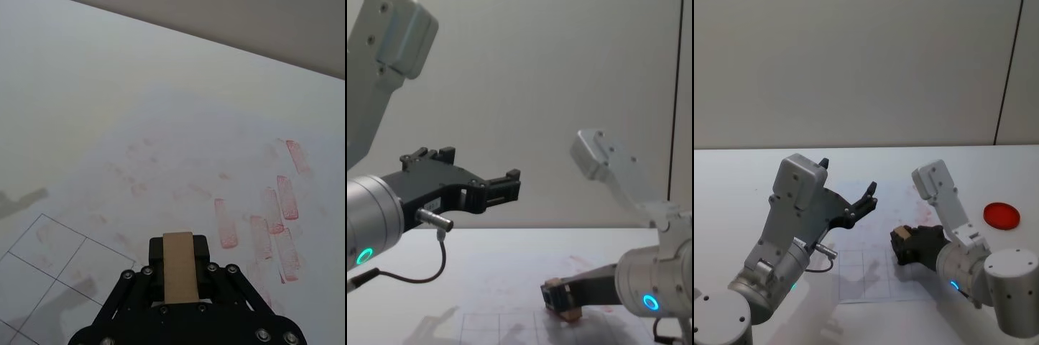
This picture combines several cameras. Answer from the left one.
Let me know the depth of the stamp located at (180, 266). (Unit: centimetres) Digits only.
15.2
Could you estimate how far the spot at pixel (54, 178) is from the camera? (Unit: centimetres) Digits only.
23.0
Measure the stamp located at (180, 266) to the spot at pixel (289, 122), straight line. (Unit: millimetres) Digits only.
200
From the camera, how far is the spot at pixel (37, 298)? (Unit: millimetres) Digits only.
172
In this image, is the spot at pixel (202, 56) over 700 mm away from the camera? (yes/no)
no
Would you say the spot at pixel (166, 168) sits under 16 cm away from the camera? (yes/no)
no
